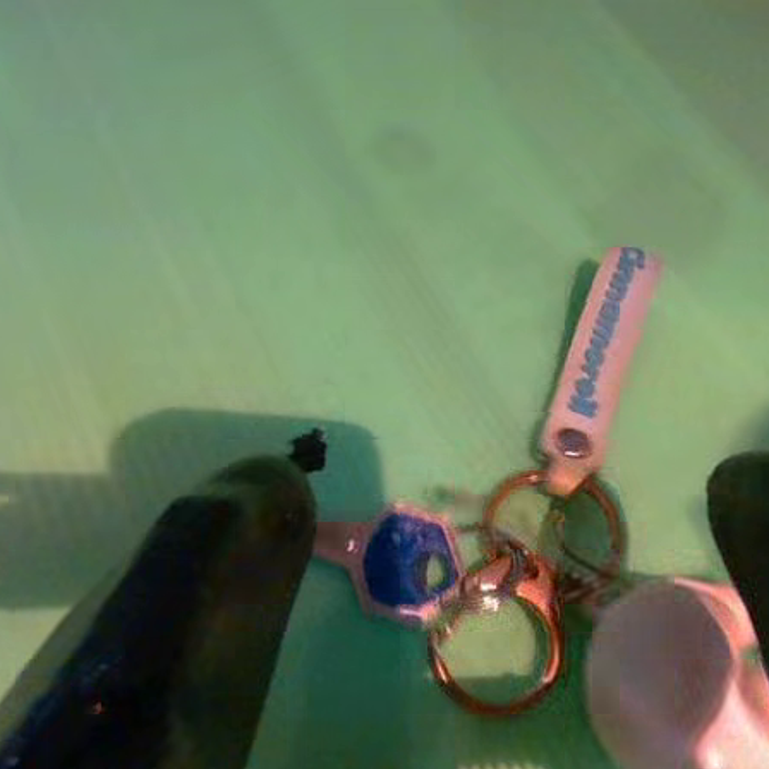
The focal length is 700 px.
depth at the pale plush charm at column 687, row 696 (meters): 0.12
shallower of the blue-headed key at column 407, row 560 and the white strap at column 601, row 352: blue-headed key
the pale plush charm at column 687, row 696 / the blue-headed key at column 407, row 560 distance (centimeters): 6
